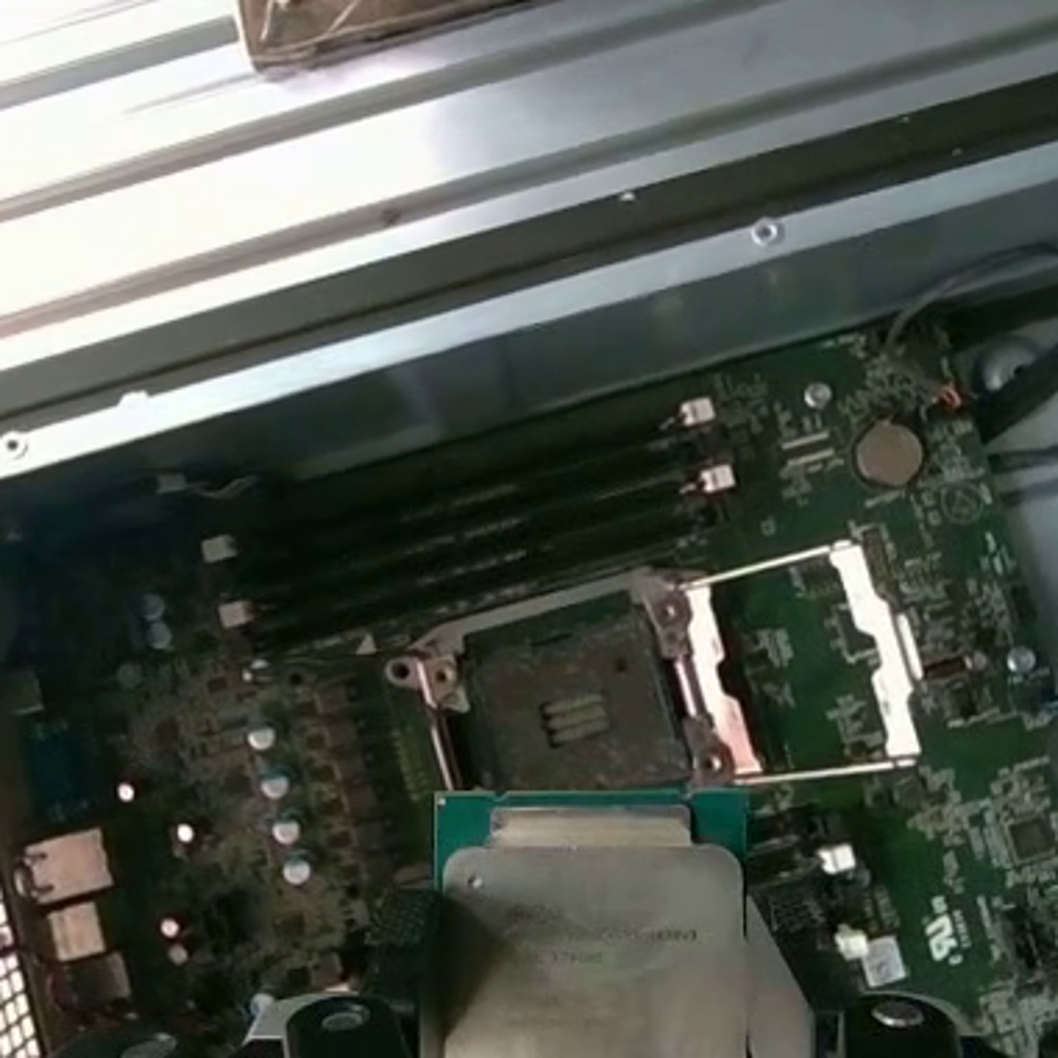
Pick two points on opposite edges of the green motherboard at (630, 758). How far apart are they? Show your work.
Physical size ≈ 28.3 cm
Edges: (115, 869), (1046, 670)
Apparent size = √((1046 − 115)² + (869 − 670)²) = 952 px
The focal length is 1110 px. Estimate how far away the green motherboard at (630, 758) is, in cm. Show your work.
Depth = focal length × physical size ÷ apparent size = 1110 × 28.3 ÷ 952 = 33.0 cm
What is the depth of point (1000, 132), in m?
0.194
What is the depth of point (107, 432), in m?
0.195
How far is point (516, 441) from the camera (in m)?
0.340
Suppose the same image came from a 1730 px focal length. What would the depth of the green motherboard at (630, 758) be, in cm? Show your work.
Depth = focal length × physical size ÷ apparent size = 1730 × 28.3 ÷ 952 = 51.4 cm
